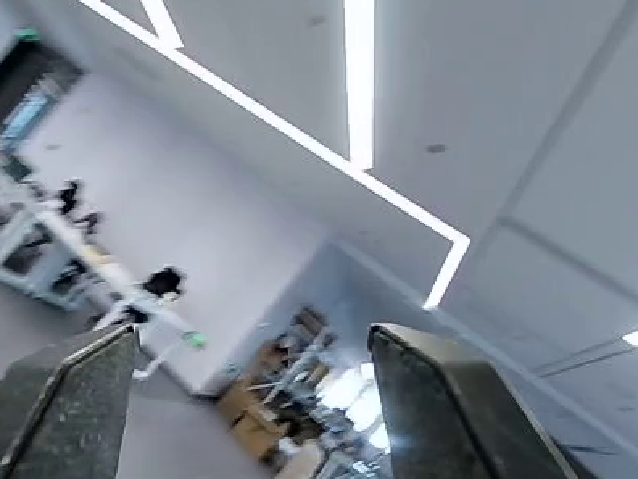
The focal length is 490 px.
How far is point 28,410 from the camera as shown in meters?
0.059

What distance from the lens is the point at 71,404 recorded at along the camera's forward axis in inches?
2.64

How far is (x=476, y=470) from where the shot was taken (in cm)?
6.0

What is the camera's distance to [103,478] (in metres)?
0.078

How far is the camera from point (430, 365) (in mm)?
74

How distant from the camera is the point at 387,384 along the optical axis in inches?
3.58

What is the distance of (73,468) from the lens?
6.6cm

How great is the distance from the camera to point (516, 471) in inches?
2.27
